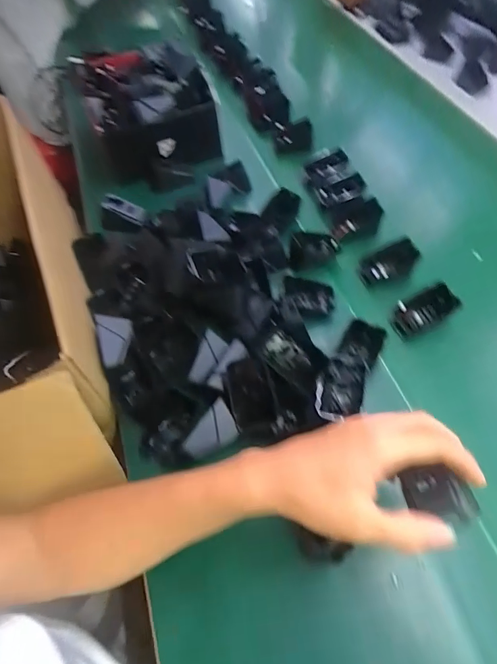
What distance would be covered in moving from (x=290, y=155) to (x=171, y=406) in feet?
1.666

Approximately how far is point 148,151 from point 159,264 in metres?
0.246

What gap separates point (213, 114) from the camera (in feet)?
1.987

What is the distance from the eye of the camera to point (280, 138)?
0.680 meters

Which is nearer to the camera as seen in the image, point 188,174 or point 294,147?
point 188,174

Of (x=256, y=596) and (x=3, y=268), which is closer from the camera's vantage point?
(x=256, y=596)

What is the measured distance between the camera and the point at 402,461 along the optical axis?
0.259m

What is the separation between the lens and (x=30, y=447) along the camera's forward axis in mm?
339

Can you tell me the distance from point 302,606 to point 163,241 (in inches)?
17.55

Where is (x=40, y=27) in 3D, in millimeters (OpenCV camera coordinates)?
(-401, -585, 760)

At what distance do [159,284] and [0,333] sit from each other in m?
0.334

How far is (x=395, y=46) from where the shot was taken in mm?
933

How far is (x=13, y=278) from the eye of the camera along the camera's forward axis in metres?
0.713

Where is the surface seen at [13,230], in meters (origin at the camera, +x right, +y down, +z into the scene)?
(-0.424, -0.183, 0.712)

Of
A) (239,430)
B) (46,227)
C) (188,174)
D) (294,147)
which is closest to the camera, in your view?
(239,430)

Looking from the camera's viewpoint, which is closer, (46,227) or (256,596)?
(256,596)

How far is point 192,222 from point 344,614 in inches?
19.75

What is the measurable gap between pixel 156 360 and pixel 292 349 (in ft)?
0.490

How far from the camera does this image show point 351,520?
0.245 m

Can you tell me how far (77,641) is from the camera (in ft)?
1.231

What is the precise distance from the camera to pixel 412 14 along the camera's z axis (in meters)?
0.969

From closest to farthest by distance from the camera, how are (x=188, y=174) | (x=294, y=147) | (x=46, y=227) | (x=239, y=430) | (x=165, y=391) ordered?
1. (x=239, y=430)
2. (x=165, y=391)
3. (x=46, y=227)
4. (x=188, y=174)
5. (x=294, y=147)

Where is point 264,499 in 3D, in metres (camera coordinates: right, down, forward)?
(0.011, 0.114, 0.269)
